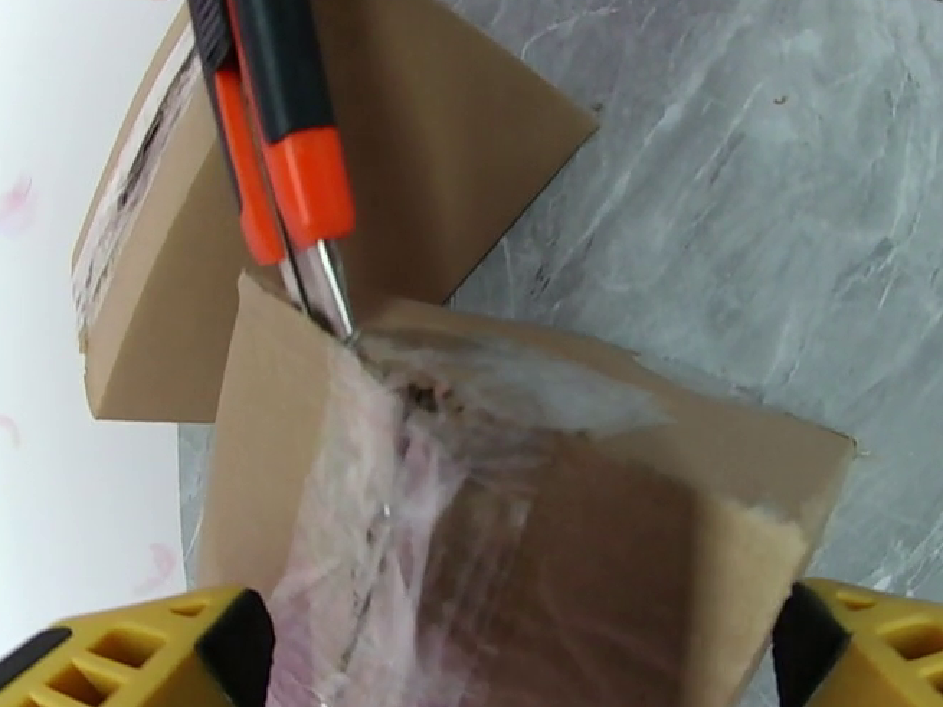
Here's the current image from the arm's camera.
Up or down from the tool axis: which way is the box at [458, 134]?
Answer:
Shift up.
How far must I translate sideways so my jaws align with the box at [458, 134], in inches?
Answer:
Estimate: 1.1in left.
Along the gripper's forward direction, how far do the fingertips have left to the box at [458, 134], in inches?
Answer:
Something like 7.2in.
